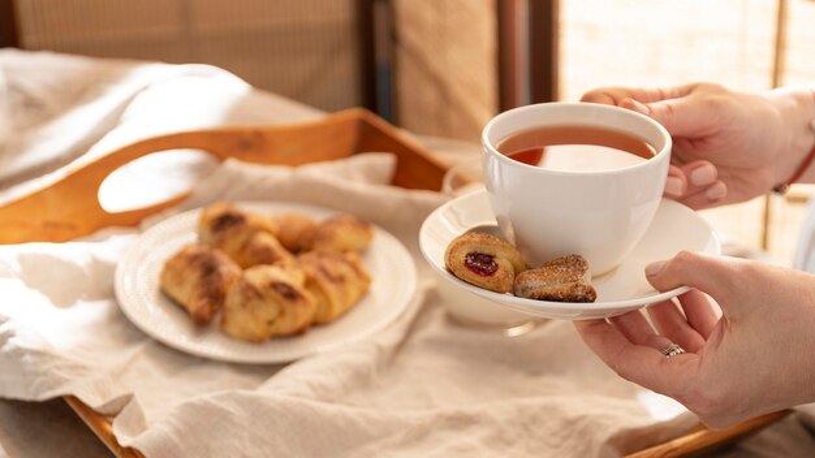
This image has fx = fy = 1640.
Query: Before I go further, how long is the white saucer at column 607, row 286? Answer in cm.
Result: 16.0 cm
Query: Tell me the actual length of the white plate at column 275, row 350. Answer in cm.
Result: 20.5 cm
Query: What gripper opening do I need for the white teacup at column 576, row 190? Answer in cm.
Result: 9.1 cm
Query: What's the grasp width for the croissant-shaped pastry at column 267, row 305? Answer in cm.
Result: 6.1 cm
